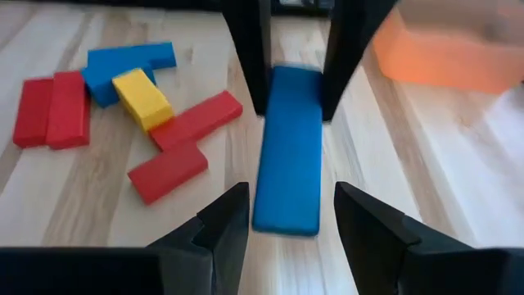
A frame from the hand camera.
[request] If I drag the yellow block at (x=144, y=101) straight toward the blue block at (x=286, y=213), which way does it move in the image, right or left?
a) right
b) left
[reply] a
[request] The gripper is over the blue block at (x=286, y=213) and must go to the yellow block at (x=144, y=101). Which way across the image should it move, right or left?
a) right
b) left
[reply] b
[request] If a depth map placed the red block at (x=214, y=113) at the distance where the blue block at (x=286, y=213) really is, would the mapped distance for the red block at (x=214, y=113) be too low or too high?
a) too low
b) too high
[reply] a
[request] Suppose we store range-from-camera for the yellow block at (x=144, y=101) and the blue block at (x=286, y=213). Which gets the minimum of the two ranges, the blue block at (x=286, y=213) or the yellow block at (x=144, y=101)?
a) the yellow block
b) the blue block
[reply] b
